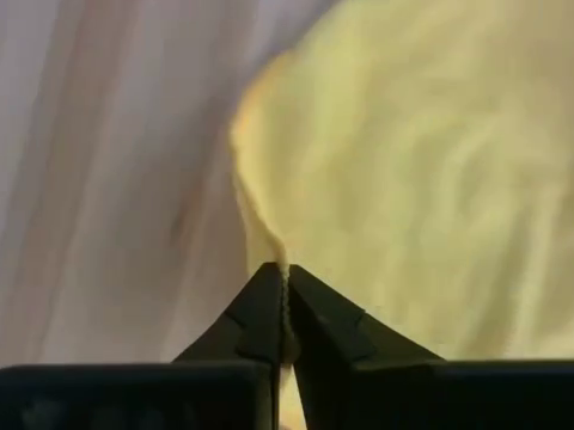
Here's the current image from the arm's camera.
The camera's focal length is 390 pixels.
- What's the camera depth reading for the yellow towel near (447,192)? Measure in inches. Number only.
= 6.5
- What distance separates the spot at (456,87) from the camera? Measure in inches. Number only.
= 6.5
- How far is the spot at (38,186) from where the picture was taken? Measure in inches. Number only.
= 5.5
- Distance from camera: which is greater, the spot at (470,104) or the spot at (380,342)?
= spot at (470,104)
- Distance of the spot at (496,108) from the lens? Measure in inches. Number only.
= 6.6
